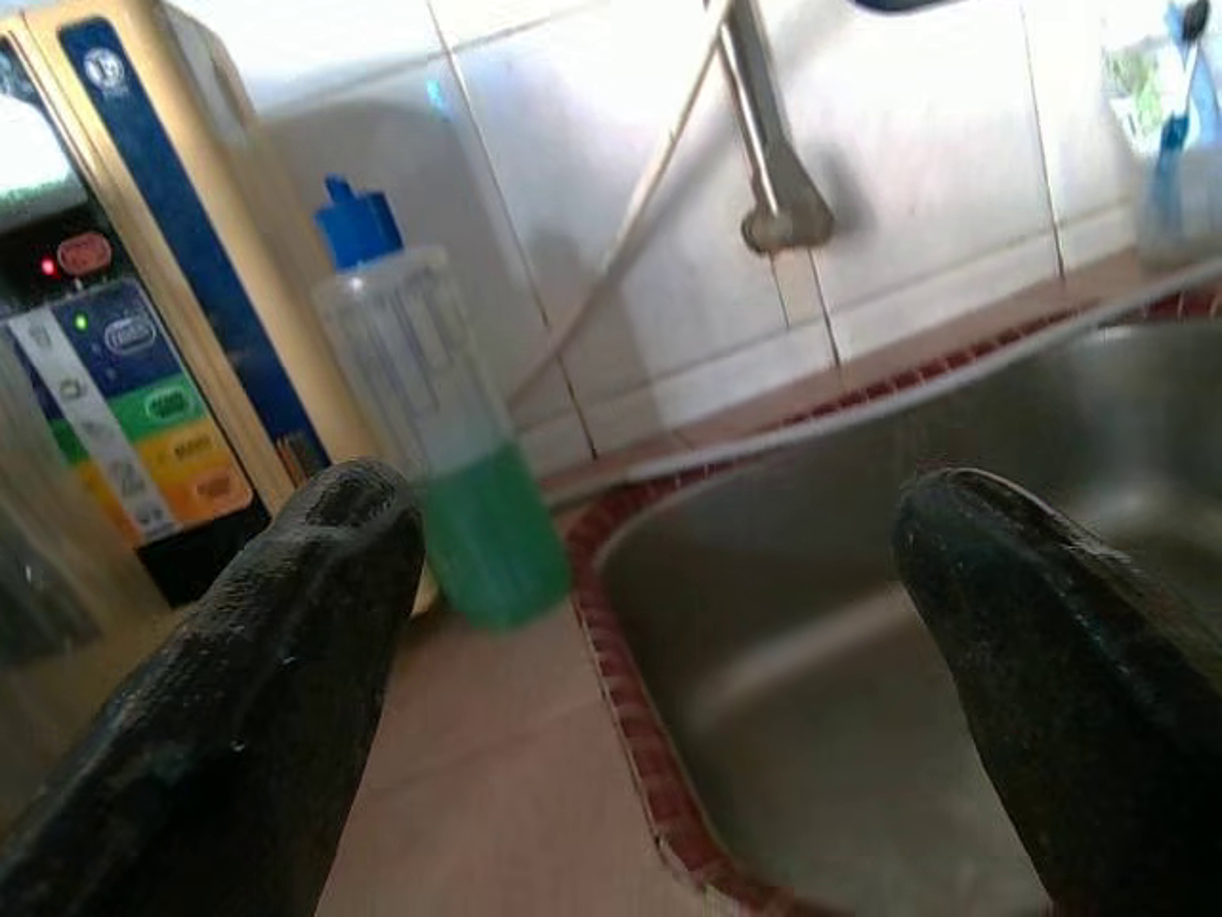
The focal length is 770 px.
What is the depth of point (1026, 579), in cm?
7.3
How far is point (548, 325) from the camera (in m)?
0.525
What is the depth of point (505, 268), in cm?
51.0
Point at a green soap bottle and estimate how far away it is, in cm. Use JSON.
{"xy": [392, 306], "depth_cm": 31.7}
